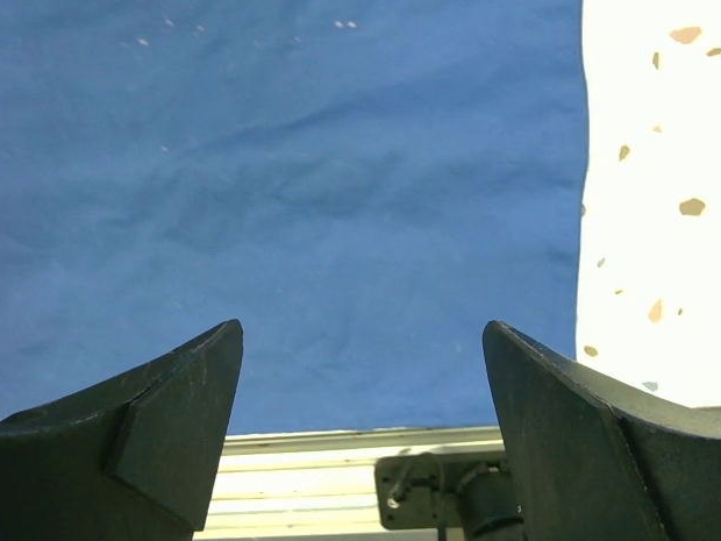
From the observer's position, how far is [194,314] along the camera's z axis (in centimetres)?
36.9

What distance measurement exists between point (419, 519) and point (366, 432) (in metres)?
0.095

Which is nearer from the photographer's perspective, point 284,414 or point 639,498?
point 639,498

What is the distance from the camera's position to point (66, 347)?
0.386m

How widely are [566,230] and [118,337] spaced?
0.364m

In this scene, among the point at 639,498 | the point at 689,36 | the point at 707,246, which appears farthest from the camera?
the point at 707,246

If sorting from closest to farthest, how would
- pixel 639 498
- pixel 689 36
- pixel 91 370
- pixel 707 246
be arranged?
pixel 639 498
pixel 689 36
pixel 707 246
pixel 91 370

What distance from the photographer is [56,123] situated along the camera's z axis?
33.4 centimetres

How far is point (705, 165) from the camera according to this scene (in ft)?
1.028

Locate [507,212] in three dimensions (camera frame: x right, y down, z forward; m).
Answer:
(0.105, -0.041, 0.324)

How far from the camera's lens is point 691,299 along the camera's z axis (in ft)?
1.111

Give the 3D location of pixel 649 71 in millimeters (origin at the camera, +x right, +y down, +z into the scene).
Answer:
(193, -133, 300)

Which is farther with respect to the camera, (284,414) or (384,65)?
(284,414)

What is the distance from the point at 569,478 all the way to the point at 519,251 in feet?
0.864

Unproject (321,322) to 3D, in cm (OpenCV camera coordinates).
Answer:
(-3.1, 4.1, 36.1)

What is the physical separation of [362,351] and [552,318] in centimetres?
14.9

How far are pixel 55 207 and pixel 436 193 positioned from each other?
289mm

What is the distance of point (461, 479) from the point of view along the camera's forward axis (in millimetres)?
378

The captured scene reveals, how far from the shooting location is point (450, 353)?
35.8 cm

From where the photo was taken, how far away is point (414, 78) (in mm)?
305

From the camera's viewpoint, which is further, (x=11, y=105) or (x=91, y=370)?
(x=91, y=370)

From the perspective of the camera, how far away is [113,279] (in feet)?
1.197

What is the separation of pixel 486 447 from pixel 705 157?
273mm
